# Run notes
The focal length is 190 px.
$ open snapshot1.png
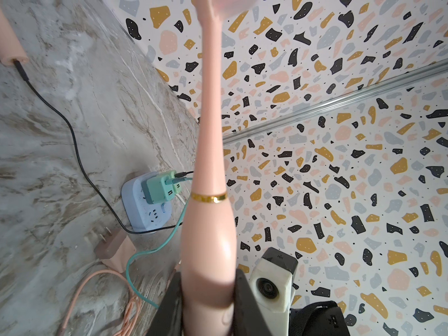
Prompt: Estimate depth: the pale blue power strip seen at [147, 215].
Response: 311 mm

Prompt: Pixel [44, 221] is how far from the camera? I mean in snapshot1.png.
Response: 189 mm

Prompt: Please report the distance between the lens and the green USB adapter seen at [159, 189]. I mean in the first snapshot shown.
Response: 301 mm

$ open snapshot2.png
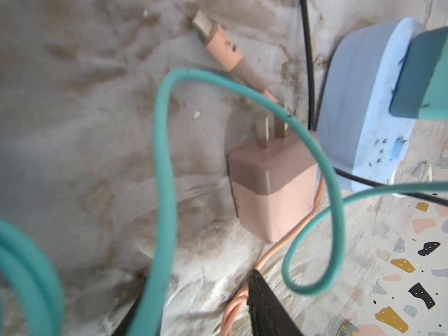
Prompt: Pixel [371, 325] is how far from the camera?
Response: 495 mm

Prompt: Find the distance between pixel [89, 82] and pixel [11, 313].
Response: 79 mm

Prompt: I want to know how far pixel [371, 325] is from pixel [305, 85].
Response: 637 mm

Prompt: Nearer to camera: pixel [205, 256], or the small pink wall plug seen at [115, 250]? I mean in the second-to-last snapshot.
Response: pixel [205, 256]

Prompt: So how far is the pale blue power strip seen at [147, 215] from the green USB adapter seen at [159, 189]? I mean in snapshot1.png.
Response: 51 mm

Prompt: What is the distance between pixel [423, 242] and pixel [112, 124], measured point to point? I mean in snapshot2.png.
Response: 699 mm

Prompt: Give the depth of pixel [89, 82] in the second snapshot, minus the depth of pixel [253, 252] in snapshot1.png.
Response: -719 mm

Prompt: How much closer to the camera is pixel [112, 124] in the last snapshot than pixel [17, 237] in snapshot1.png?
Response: 101 mm

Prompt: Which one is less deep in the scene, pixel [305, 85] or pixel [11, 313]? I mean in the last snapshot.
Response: pixel [11, 313]

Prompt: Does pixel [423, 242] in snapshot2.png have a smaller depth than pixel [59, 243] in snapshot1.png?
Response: no

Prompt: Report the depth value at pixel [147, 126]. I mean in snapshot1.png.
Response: 421 mm

